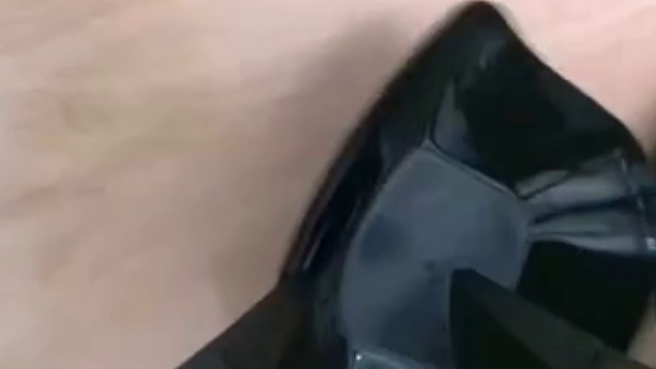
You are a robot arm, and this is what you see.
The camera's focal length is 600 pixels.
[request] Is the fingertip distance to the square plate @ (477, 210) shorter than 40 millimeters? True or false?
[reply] true
